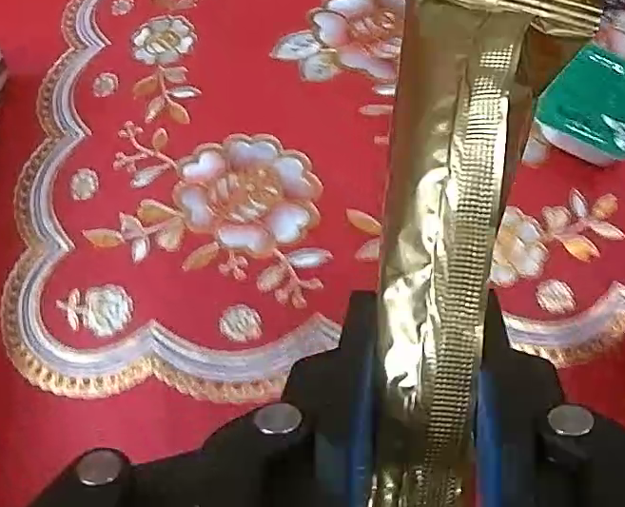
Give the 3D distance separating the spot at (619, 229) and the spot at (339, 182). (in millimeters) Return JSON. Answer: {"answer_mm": 103}
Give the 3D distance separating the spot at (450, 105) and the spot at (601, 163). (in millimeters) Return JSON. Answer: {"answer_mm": 117}
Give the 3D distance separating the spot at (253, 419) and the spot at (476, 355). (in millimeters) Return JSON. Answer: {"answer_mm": 39}
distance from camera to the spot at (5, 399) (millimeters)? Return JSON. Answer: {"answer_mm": 166}
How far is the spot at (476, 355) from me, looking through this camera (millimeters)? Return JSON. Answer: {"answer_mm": 97}
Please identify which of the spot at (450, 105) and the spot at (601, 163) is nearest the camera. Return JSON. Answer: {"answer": "spot at (450, 105)"}
